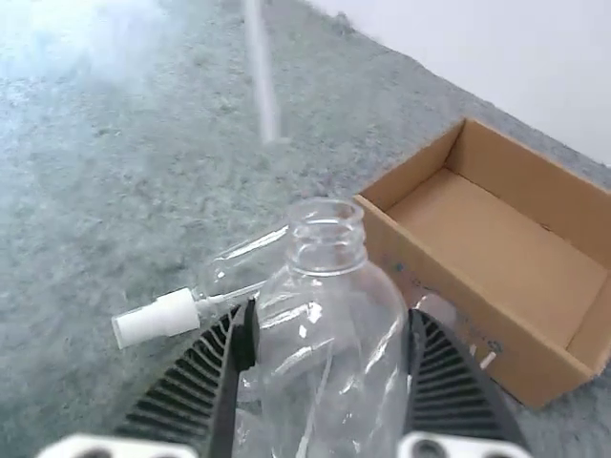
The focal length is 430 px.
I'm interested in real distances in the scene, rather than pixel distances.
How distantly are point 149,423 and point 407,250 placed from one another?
0.660ft

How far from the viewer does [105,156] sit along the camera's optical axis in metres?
0.325

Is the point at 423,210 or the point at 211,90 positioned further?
the point at 211,90

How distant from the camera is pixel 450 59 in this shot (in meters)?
0.475

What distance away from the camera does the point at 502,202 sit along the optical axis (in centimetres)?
35.1

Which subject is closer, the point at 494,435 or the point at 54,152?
the point at 494,435

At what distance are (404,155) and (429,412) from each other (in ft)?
1.059

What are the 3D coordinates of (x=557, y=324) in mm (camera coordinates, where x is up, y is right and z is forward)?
(-62, 159, 283)

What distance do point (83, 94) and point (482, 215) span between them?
0.347 meters

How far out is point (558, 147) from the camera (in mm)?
428

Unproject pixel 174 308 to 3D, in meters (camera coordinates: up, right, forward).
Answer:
(-0.042, -0.075, 0.231)

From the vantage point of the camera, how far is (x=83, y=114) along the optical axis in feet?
1.154

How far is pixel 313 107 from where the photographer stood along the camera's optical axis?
41.1 centimetres

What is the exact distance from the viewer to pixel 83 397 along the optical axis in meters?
0.212

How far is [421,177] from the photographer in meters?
0.344

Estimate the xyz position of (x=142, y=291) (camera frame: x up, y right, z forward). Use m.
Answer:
(-0.036, -0.102, 0.255)

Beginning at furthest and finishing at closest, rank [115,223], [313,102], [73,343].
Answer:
1. [313,102]
2. [115,223]
3. [73,343]

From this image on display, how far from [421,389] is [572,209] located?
290 mm

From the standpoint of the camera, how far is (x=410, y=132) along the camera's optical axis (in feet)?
1.343

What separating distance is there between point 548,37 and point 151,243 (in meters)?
0.393

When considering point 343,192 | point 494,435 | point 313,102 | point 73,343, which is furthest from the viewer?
point 313,102

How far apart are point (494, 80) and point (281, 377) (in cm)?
43.4

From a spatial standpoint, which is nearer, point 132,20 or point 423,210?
point 423,210
